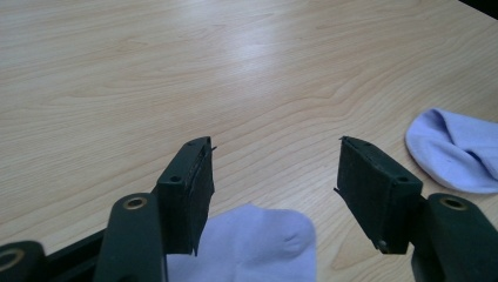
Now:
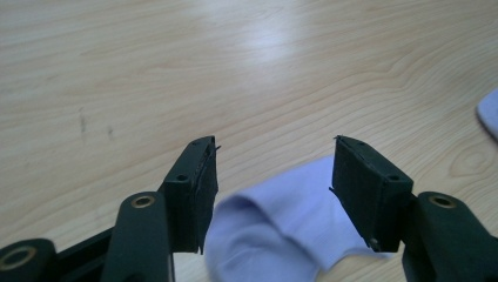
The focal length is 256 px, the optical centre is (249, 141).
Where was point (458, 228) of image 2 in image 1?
on the gripper
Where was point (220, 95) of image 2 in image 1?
[134, 129]
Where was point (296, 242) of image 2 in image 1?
out of view
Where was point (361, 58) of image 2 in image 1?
[303, 82]
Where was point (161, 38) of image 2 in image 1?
[80, 61]
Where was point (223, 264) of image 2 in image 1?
out of view
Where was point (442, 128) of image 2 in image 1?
hidden
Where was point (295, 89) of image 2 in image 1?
[223, 121]
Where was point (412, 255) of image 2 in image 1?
on the gripper
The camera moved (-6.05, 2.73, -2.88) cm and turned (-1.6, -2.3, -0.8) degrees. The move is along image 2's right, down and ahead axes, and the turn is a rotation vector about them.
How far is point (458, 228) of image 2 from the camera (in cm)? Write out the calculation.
Match in image 1: it moves with the camera, so can't triangulate
Depth by eye ~ 5.7 cm
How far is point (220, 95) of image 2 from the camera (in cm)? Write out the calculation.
Match in image 1: (134, 129)
Lens distortion: small
With the camera's turn undone = (134, 129) rotated by (1.6, 2.3, 0.8) degrees = (146, 121)
Parallax in x = 146 - 220 = -74 px
Pixels from centre = 146 - 249 = -103 px
Depth = (focal length * move right - pixels from centre * move ahead) / parallax = (256 * (-6.05) - (-103) * (-2.88)) / (-74) = (-1548.8 - 296.64) / (-74) = -1845.44 / (-74) = 24.9 cm
